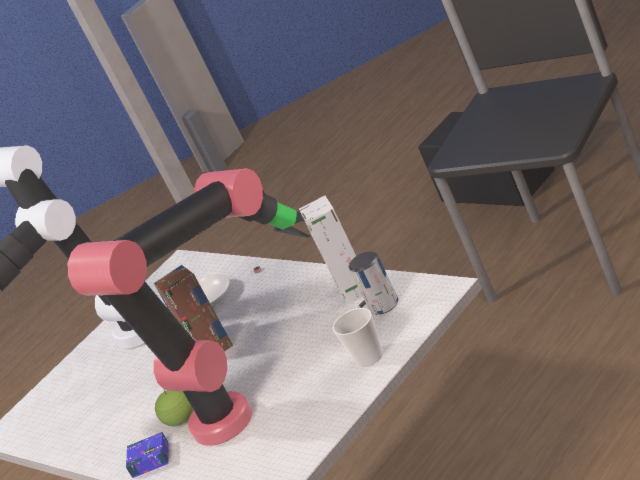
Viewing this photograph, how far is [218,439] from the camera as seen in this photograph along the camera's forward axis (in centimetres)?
301.7

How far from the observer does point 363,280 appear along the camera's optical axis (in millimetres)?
3134

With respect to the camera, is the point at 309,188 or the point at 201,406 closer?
the point at 201,406

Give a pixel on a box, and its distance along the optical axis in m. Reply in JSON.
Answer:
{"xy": [147, 455], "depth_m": 3.042}

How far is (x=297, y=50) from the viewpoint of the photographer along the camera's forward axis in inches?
235.02

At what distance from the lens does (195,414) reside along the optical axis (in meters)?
3.085

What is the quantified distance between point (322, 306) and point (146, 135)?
7.529 feet

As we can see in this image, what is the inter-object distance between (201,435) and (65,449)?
38.6cm

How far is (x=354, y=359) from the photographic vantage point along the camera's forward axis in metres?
3.043

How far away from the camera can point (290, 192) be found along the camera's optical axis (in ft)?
17.686

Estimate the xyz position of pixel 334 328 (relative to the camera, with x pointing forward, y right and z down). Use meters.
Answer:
(3.029, 0.029, 0.176)

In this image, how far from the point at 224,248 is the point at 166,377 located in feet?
7.448

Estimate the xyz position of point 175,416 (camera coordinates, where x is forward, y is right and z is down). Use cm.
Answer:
(310.2, -29.4, 36.0)

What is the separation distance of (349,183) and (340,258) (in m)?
2.061

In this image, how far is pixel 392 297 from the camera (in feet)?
10.396

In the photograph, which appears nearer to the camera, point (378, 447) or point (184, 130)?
point (378, 447)

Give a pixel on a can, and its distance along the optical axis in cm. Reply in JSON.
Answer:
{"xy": [373, 283], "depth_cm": 313.6}

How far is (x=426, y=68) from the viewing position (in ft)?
18.996

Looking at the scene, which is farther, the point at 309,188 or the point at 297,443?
the point at 309,188
